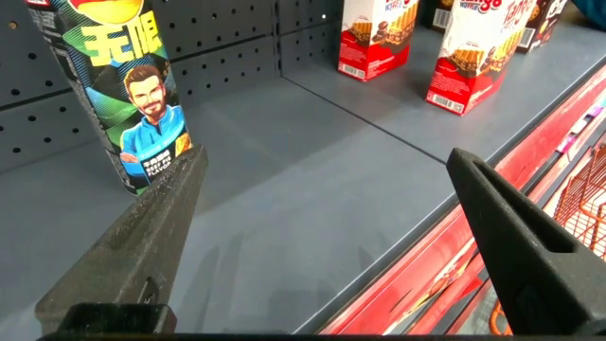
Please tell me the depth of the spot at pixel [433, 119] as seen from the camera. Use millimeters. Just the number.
325
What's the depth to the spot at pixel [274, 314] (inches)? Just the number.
6.9
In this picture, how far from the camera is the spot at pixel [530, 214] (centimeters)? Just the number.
8.7
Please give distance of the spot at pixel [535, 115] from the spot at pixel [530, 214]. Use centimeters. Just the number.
31.1
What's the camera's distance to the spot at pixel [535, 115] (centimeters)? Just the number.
32.6
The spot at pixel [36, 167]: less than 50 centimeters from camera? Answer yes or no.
yes
